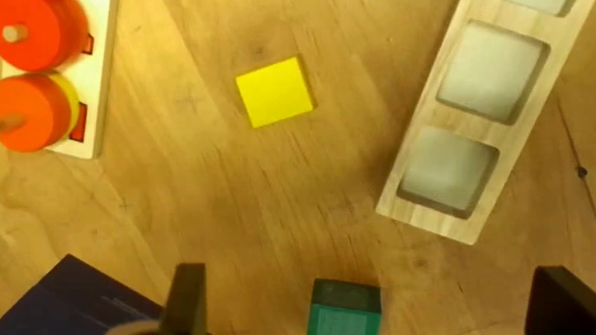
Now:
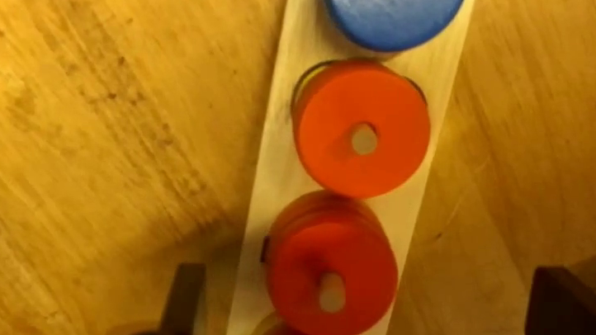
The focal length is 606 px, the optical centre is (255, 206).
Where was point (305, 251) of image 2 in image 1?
[6, 9]
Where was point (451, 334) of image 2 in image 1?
[156, 103]
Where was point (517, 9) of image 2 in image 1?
out of view
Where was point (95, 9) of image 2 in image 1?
out of view
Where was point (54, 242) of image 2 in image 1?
out of view
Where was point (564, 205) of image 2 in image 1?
[217, 10]
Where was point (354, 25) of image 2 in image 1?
out of view
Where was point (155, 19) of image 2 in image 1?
out of view
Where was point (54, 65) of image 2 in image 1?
out of view
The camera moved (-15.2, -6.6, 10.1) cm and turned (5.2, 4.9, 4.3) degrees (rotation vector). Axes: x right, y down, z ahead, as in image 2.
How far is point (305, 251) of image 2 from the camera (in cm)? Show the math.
Match in image 1: (6, 9)
Lens distortion: small
With the camera's turn undone = (6, 9) rotated by (-5.2, -4.9, -4.3) degrees = (-62, 83)
Shift in x = -62 - 305 = -367 px
Pixels from centre = -62 - 255 = -317 px
Depth = (focal length * move right - pixels from centre * move ahead) / shift = (606 * (-15.2) - (-317) * 10.1) / (-367) = (-9211.2 - (-3201.7)) / (-367) = -6009.5 / (-367) = 16.4 cm
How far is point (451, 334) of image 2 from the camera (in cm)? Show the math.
Match in image 1: (156, 103)
Lens distortion: small
With the camera's turn undone = (156, 103) rotated by (-5.2, -4.9, -4.3) degrees = (98, 167)
Shift in x = 98 - 451 = -353 px
Pixels from centre = 98 - 255 = -157 px
Depth = (focal length * move right - pixels from centre * move ahead) / shift = (606 * (-15.2) - (-157) * 10.1) / (-353) = (-9211.2 - (-1585.7)) / (-353) = -7625.5 / (-353) = 21.6 cm
